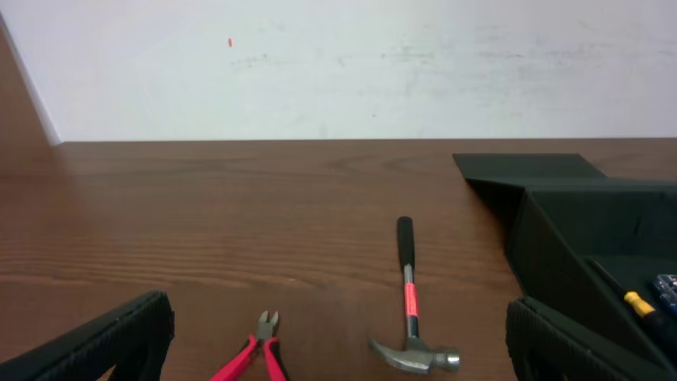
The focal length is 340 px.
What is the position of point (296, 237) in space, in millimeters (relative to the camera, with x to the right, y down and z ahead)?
(-49, 52, 385)

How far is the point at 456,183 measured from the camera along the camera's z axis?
0.47 metres

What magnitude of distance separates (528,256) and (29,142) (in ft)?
2.58

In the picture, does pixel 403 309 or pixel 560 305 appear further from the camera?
pixel 403 309

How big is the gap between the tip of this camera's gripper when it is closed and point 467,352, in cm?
21.1

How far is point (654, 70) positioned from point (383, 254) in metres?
0.52

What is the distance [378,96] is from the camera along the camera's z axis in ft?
1.84

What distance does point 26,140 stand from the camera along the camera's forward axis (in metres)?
0.59

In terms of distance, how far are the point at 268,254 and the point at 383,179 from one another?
0.672 feet

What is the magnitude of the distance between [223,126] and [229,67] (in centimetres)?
10.6

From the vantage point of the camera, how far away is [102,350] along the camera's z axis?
6.9cm

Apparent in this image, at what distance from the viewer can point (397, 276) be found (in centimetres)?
32.9

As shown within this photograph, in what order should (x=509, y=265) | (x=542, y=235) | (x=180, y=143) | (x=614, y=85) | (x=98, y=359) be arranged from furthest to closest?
(x=180, y=143), (x=614, y=85), (x=509, y=265), (x=542, y=235), (x=98, y=359)

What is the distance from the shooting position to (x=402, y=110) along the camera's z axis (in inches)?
22.43

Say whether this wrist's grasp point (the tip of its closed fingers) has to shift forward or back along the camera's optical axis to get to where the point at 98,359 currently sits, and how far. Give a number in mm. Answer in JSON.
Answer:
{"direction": "back", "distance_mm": 27}

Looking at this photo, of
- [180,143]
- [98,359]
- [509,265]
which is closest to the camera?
[98,359]

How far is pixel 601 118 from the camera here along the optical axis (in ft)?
1.81

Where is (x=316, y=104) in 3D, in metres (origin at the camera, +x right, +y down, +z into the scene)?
(-0.040, -0.145, 0.575)

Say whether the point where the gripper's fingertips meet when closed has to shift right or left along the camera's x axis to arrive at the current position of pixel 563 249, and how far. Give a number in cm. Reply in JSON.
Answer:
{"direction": "right", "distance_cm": 16.1}

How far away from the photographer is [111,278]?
338 millimetres

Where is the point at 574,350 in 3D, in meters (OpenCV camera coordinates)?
(0.047, 0.032, 0.068)

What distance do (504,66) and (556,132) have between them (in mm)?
153

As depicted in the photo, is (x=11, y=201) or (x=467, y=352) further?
(x=11, y=201)

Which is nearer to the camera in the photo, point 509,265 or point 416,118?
point 509,265

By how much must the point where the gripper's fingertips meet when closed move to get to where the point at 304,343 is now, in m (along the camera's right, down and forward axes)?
(-0.028, 0.087, 0.176)

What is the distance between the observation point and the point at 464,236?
1.240ft

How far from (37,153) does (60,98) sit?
10.8 centimetres
